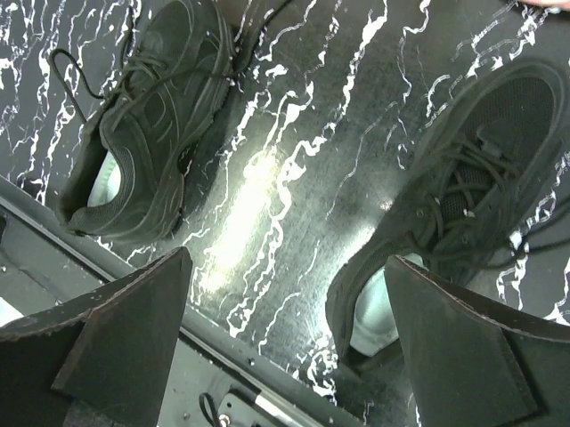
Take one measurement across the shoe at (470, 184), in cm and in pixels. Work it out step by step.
Physical size ≈ 26.0 cm
Edges: (352, 372), (548, 63)
Size in pixels = √((548 - 352)² + (372 - 63)²) = 366 px
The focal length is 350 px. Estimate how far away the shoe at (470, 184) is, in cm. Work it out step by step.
Distance from the camera = focal length × physical size / size in pixels = 350 × 26.0 / 366 = 24.9 cm
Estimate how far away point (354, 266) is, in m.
0.274
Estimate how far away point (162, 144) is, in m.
0.343
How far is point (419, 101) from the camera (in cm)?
32.5
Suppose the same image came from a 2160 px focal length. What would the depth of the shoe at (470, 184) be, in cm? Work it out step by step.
Distance from the camera = focal length × physical size / size in pixels = 2160 × 26.0 / 366 = 153.4 cm
